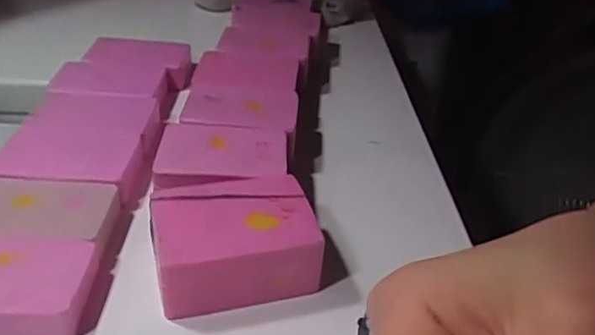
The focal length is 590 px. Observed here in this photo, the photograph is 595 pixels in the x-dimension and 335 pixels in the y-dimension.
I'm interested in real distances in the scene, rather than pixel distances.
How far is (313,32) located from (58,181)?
23.5 cm

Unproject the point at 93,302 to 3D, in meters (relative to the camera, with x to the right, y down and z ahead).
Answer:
(-0.089, 0.059, 0.265)

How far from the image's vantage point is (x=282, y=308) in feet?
0.907

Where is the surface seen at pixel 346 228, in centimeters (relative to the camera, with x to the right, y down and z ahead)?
(2.8, 3.4, 32.9)

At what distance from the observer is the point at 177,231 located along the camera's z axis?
0.873ft

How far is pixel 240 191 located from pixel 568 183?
34.09 inches

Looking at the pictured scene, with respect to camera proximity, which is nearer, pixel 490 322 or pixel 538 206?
pixel 490 322

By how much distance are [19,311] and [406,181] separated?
8.71 inches

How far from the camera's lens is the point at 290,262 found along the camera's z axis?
0.267 m

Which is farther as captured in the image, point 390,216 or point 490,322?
point 390,216

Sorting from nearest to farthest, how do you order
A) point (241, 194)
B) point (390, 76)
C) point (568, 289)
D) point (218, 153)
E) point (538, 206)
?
point (568, 289) → point (241, 194) → point (218, 153) → point (390, 76) → point (538, 206)

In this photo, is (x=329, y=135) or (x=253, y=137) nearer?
(x=253, y=137)

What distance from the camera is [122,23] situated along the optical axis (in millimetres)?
636

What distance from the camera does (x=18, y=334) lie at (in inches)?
9.83

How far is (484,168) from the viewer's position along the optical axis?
0.921 m

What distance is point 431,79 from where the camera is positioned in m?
0.765

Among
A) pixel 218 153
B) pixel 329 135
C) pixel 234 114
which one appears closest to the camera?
pixel 218 153

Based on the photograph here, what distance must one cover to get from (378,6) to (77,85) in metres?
0.326

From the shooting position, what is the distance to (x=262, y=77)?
1.332ft

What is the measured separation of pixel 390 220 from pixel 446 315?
0.657 feet

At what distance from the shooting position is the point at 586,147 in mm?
996

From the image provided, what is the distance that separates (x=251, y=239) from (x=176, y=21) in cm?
39.7

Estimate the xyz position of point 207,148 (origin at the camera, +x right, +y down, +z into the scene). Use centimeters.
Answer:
(-4.9, -1.0, 32.3)
